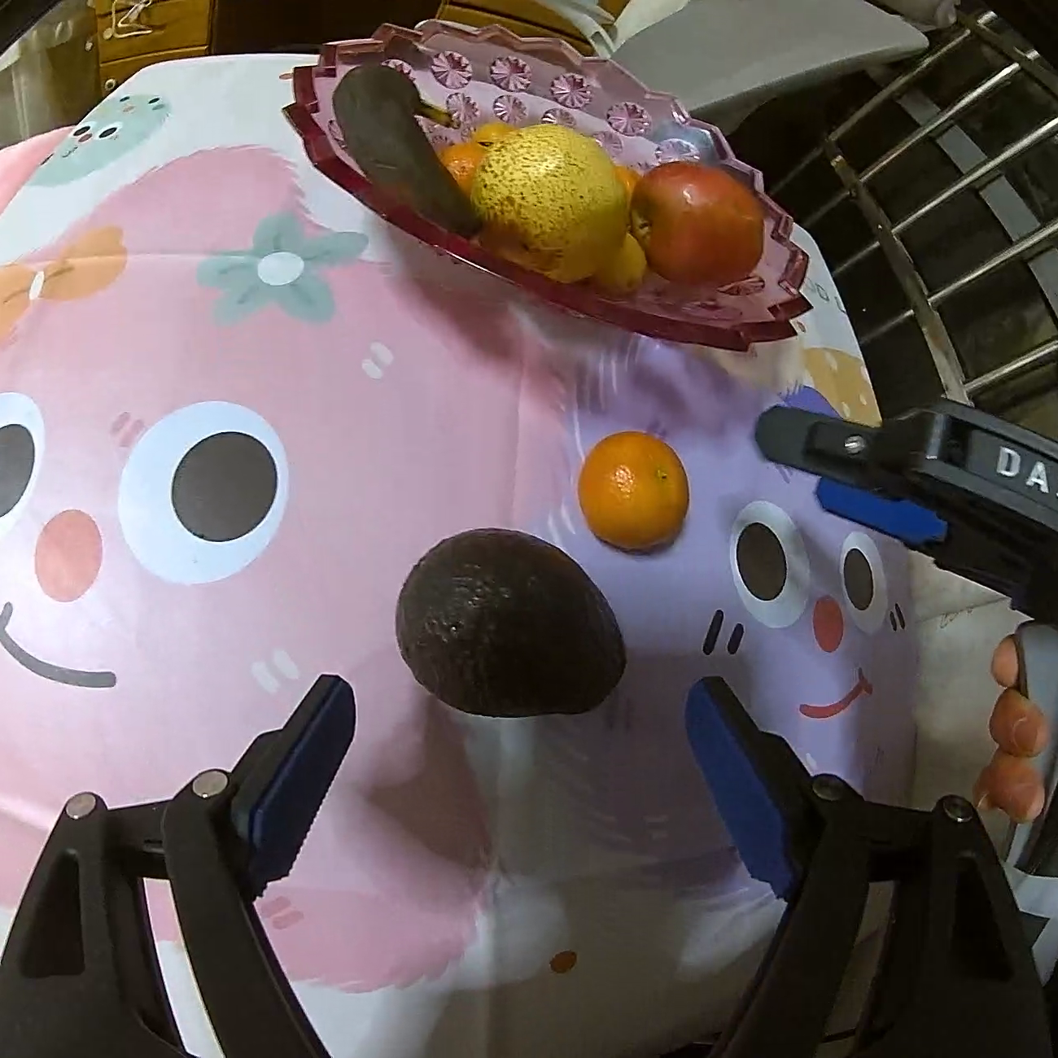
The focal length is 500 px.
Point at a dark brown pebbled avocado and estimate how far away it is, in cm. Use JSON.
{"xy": [509, 622], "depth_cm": 12.8}
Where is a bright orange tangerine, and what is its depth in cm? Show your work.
Position in the image: (633, 490)
Edge pixels: (633, 431), (633, 553)
Size in the image = 553 − 431 = 122 px
True size ≈ 4.7 cm
Distance = focal length × true size ÷ size in the image = 500 × 4.7 ÷ 122 = 19.3 cm
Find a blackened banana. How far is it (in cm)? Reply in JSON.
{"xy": [395, 147], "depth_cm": 13.2}
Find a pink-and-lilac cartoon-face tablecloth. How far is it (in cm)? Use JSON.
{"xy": [192, 651], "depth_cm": 14.3}
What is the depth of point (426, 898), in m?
0.151
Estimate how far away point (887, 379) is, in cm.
42.7
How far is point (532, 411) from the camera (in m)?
0.208
